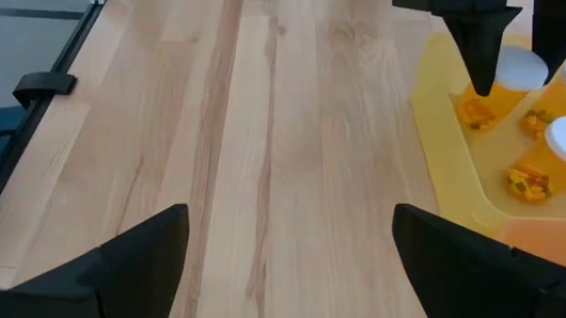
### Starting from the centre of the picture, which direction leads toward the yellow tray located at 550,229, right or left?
right

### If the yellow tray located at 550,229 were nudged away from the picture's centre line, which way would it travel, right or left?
right

